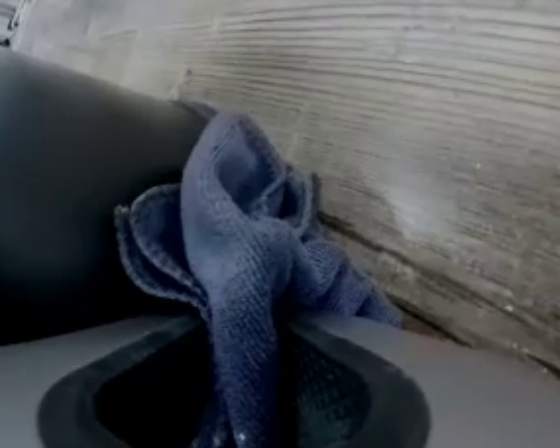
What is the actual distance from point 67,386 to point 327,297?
8.2cm

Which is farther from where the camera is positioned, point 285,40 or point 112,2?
point 112,2

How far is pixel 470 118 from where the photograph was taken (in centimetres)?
9.9

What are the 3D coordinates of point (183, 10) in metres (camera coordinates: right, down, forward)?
(-0.080, -0.179, 0.201)

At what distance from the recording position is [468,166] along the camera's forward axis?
101 mm

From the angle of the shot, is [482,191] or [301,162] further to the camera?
[301,162]

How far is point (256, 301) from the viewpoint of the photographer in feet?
0.27

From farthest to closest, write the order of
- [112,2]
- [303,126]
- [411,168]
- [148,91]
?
[112,2], [148,91], [303,126], [411,168]

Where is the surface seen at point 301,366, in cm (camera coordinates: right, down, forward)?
(0.7, 4.3, 9.0)

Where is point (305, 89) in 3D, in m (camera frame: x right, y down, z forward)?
(0.014, -0.067, 0.139)

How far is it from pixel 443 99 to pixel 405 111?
0.051 ft

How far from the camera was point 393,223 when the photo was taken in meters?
0.12

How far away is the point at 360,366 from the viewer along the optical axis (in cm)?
7.3

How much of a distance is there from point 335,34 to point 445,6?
2.10 inches

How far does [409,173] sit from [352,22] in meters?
0.08

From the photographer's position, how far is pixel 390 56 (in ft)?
0.37

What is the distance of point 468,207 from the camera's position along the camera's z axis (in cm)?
10.2

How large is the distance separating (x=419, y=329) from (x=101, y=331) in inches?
4.35

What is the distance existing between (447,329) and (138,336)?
0.344 ft

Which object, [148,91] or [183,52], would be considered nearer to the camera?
[183,52]

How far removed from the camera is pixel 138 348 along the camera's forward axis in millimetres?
75

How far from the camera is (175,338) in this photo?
8.3 cm

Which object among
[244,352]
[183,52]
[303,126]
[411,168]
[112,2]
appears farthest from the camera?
[112,2]
